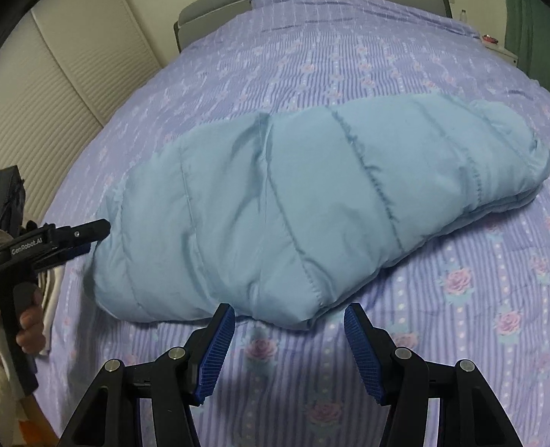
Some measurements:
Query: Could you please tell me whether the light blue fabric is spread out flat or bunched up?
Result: Bunched up
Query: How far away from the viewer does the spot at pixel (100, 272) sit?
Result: 17 centimeters
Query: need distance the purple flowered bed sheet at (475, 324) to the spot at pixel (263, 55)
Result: 61 centimeters
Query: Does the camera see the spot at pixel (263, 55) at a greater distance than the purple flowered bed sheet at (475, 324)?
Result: yes
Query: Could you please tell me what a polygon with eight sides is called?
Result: An octagon
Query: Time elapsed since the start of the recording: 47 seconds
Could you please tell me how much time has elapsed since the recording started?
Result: 47 seconds
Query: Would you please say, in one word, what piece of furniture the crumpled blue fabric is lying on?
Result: Bed
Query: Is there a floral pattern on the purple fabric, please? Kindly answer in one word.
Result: Yes
